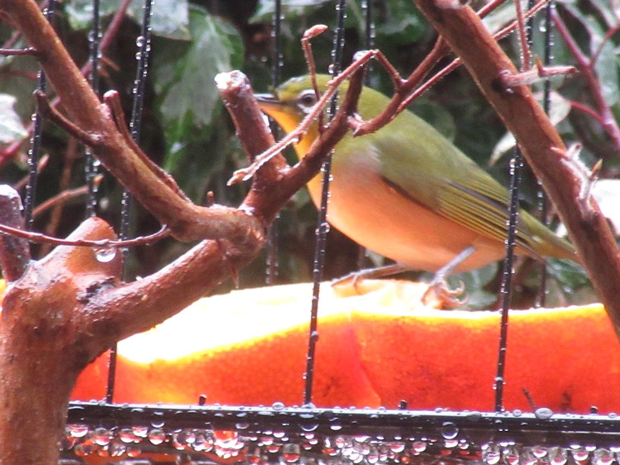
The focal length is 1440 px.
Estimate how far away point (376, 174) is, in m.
0.441
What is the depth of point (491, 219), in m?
0.451
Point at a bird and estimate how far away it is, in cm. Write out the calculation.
Position in the image: (411, 188)
Opposite edges: (254, 94), (577, 260)
Size in pixels = √((577 - 254)² + (260 - 94)²) = 363 px
True size ≈ 11.2 cm
Distance = focal length · true size / size in pixels = 1440 · 11.2 / 363 = 44.4 cm
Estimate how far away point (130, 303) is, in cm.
26.8
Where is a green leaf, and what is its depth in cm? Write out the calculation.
Position in the image: (193, 80)
Opposite edges: (167, 169), (212, 16)
Size in pixels = √((212 - 167)² + (169 - 16)²) = 159 px
True size ≈ 5.1 cm
Distance = focal length · true size / size in pixels = 1440 · 5.1 / 159 = 46.2 cm
